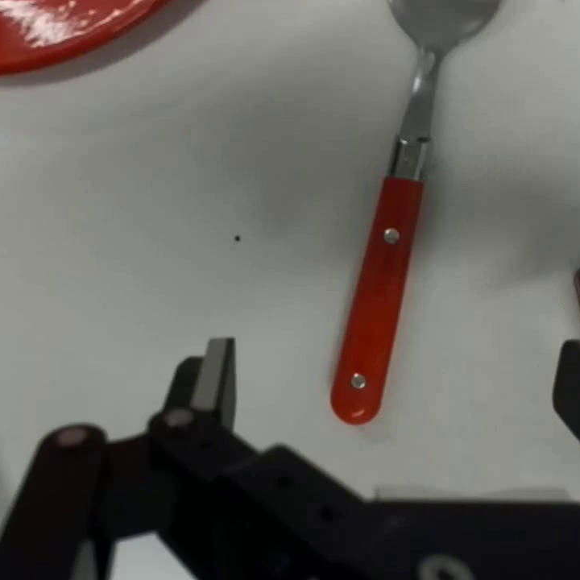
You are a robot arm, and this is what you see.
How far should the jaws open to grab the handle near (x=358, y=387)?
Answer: 1.7 cm.
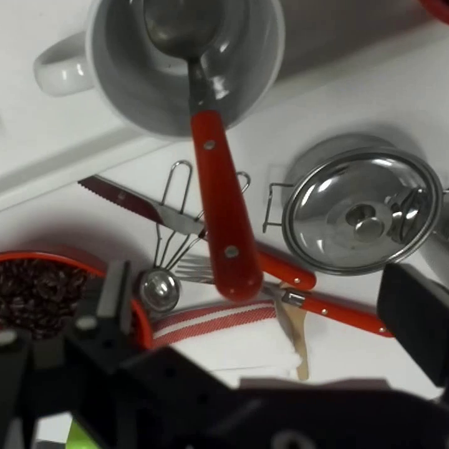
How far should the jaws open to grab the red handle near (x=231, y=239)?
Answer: 1.5 cm.
